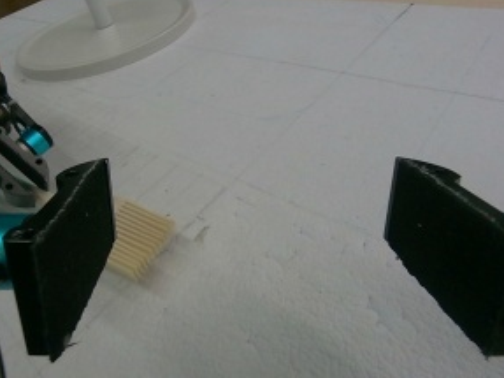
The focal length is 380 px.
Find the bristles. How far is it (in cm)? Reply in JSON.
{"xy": [141, 238], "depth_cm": 17.1}
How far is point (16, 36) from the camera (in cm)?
53.6
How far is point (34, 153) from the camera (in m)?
0.21
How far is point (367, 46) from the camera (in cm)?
29.2
